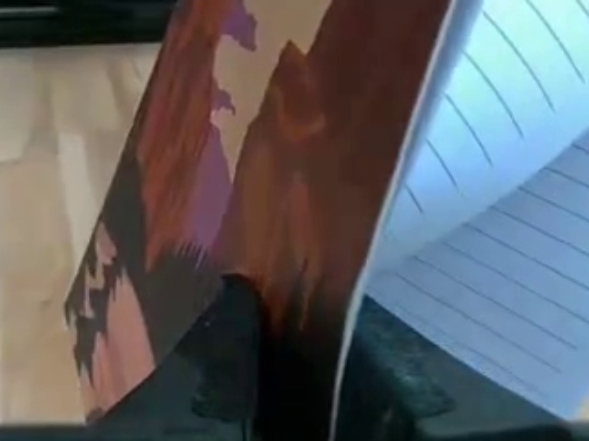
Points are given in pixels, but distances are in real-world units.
Calculate the distance from the spot at (345,307) to the spot at (254,217). Roughly is fine. Answer in a sentence.
A straight line from the spot at (345,307) to the spot at (254,217) would be 3 centimetres long.
How far from the camera would you say the spot at (28,343) is? Roughly is fine. Answer in a sentence.
Looking through the camera, the spot at (28,343) is about 30 centimetres away.
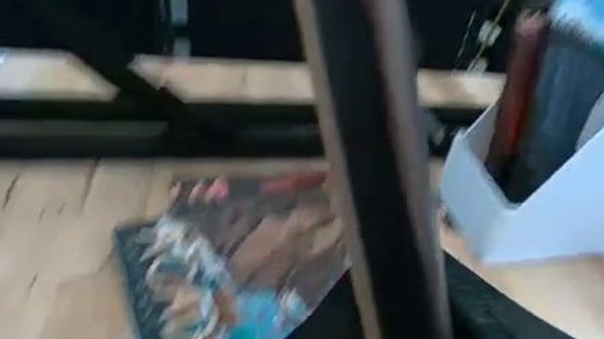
Calculate the distance from the spot at (166,11) to the spot at (93,179). Roughly is fine. Answer in a sentence.
A straight line from the spot at (166,11) to the spot at (93,179) would be 89 centimetres long.
How far from the camera would you say the spot at (221,86) is? Roughly is fine. Answer in a sentence.
Looking through the camera, the spot at (221,86) is about 50 centimetres away.
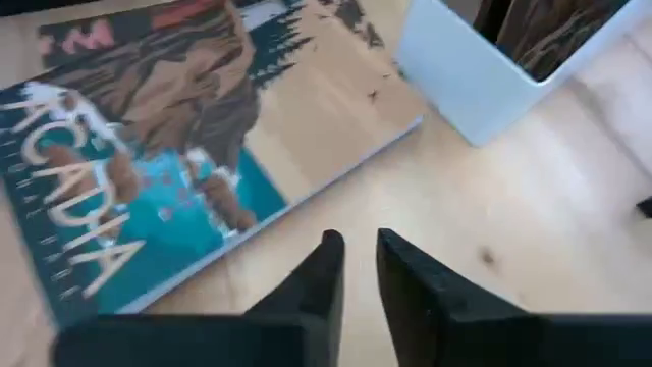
Calculate the distance from the spot at (517,136) to the spot at (623,59). Roughly is fine. Answer in a sentence.
A straight line from the spot at (517,136) to the spot at (623,59) would be 13 centimetres long.
How far from the camera would you say the spot at (529,24) is? Roughly is fine. Answer in a sentence.
Looking through the camera, the spot at (529,24) is about 17 centimetres away.
